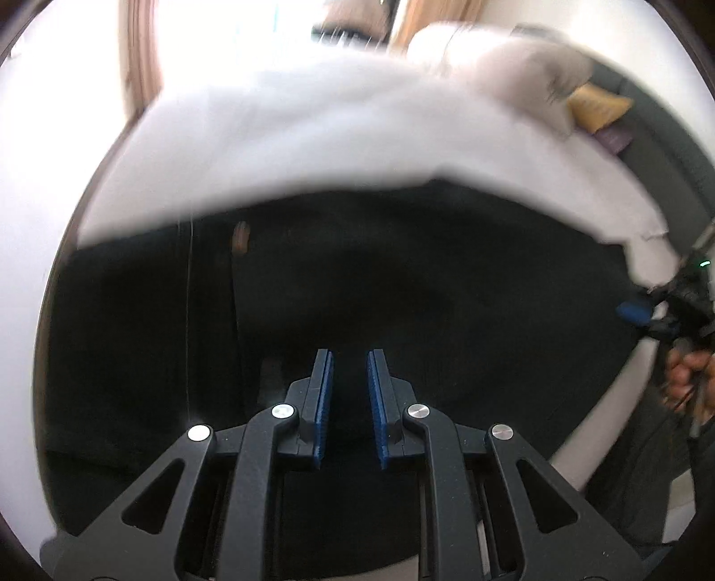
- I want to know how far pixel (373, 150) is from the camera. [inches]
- ~14.1 inches
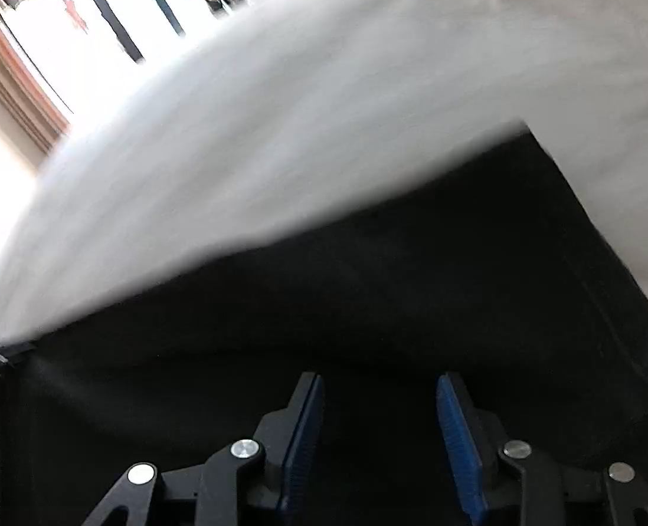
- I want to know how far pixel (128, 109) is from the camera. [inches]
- ~25.4 inches
